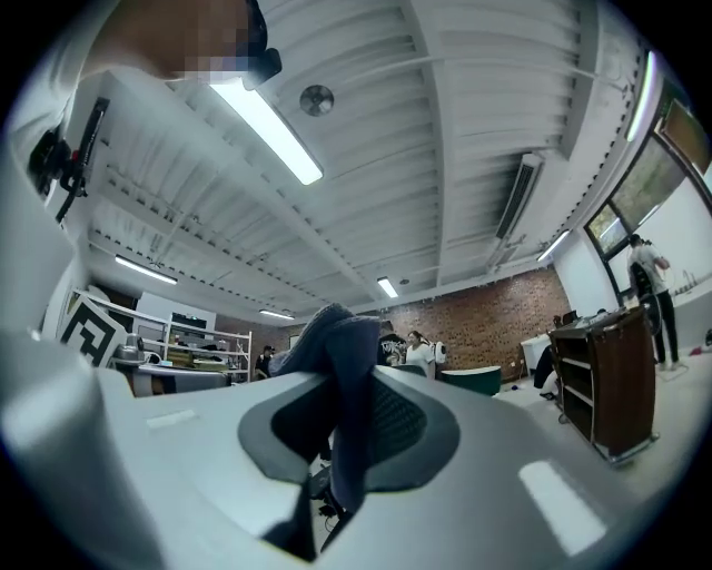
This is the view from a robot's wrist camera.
the surface at x=298, y=353 ↔ the surface at x=354, y=367 distance - 3.3 centimetres.
line length the surface at x=352, y=405 to the surface at x=287, y=395 - 4.4 centimetres.
the surface at x=306, y=352 / the surface at x=345, y=355 distance - 2.2 centimetres.
